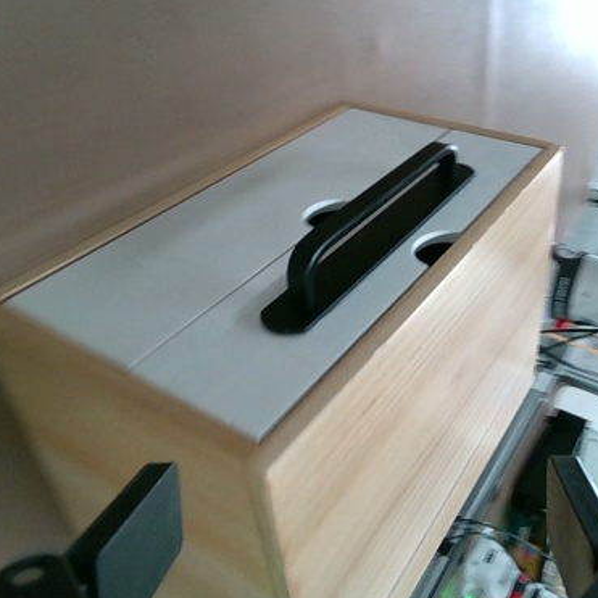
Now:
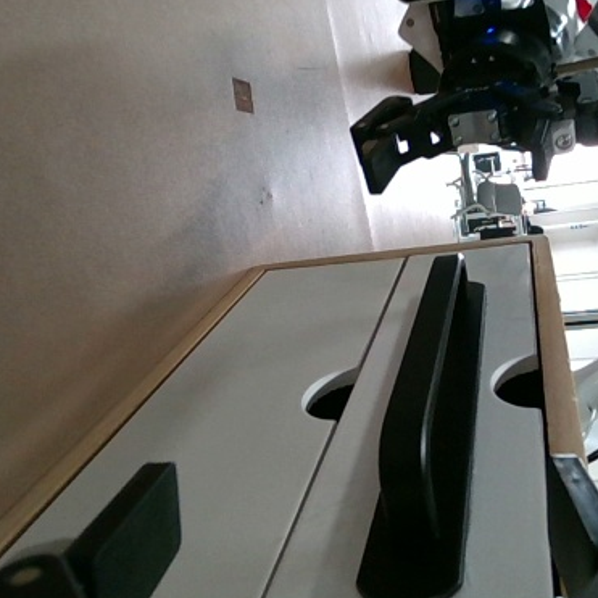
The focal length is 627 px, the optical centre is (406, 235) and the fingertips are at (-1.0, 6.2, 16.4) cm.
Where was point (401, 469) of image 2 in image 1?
[298, 267]
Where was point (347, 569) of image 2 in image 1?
[262, 304]
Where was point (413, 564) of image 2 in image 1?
[290, 315]
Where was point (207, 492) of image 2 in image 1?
[224, 243]
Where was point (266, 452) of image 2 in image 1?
[267, 233]
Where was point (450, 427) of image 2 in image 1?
[363, 256]
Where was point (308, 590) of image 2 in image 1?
[239, 307]
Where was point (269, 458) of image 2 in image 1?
[266, 237]
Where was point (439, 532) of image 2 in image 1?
[312, 306]
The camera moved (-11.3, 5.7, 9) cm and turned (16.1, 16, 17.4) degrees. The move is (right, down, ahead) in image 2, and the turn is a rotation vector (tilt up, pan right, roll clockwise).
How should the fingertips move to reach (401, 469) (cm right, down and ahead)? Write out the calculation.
In image 1: (298, 267)
Lens distortion: small
Without the rotation = (298, 267) rotated by (-16.1, -16, -17.4) degrees = (138, 528)
Shift in x = 138 − 401 = -263 px
Pixels from centre = 138 − 406 = -268 px
Depth = (focal length × move right − pixels from centre × move ahead) ÷ shift = (627 × (-11.3) − (-268) × 9) ÷ (-263) = (-7085.1 − (-2412)) ÷ (-263) = -4673.1 ÷ (-263) = 17.8 cm
Right of the camera = (x − centre x) × depth ÷ focal length = (401 − 406) × 17.8 ÷ 627 = -0.1 cm
Down from the camera = (y − centre y) × depth ÷ focal length = (469 − 235) × 17.8 ÷ 627 = 6.6 cm
Offset = (right, down, depth) − fingertips = (-0.1, 6.6, 17.8) − (-1.0, 6.2, 16.4) = (0.9, 0.4, 1.4) cm
Between the fingers? maybe
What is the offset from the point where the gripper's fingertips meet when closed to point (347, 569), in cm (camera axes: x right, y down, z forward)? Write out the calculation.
In image 1: (262, 304)
Lens distortion: small
Without the rotation = (262, 304) rotated by (-16.1, -16, -17.4) degrees = (103, 591)
Shift in x = 103 − 347 = -244 px
Pixels from centre = 103 − 406 = -303 px
Depth = (focal length × move right − pixels from centre × move ahead) ÷ shift = (627 × (-11.3) − (-303) × 9) ÷ (-244) = (-7085.1 − (-2727)) ÷ (-244) = -4358.1 ÷ (-244) = 17.9 cm
Right of the camera = (x − centre x) × depth ÷ focal length = (347 − 406) × 17.9 ÷ 627 = -1.7 cm
Down from the camera = (y − centre y) × depth ÷ focal length = (569 − 235) × 17.9 ÷ 627 = 9.5 cm
Offset = (right, down, depth) − fingertips = (-1.7, 9.5, 17.9) − (-1.0, 6.2, 16.4) = (-0.7, 3.3, 1.5) cm
Between the fingers? no
